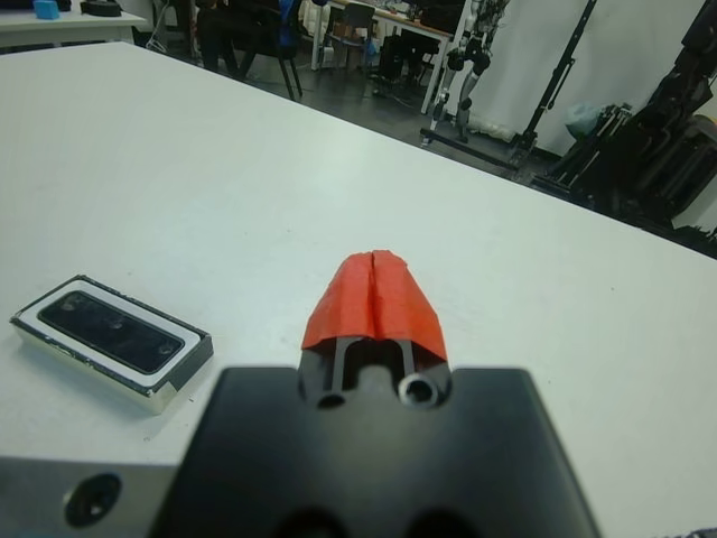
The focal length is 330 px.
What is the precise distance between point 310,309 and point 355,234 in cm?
12.6

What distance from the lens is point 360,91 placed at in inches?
143.14

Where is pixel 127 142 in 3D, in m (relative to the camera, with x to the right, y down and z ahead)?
(-0.303, -0.184, 0.414)

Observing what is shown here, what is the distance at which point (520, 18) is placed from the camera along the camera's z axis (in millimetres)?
2680

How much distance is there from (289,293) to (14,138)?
0.40 meters

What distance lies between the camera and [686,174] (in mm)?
2194

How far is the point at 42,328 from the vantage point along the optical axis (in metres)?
0.19

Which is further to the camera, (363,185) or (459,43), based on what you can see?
(459,43)

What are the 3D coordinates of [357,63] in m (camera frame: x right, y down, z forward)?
(-0.138, -2.694, 3.966)

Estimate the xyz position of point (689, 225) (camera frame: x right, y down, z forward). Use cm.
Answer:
(228.0, -45.5, 233.6)

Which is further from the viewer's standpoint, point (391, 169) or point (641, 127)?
point (641, 127)

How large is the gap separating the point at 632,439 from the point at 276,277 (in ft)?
1.03

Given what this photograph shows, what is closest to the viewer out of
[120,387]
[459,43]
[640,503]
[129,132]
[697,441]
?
[120,387]

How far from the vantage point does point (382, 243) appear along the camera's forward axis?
0.37 metres

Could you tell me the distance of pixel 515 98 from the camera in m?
2.98

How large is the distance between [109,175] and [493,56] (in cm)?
348.8

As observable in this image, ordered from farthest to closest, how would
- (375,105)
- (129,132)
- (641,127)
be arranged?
(375,105)
(641,127)
(129,132)

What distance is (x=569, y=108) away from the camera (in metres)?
2.83

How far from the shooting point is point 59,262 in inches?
10.19

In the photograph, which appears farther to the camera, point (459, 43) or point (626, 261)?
point (459, 43)

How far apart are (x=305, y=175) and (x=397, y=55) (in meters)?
4.10

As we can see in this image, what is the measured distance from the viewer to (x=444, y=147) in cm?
297.1

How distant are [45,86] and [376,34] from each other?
4.06 metres
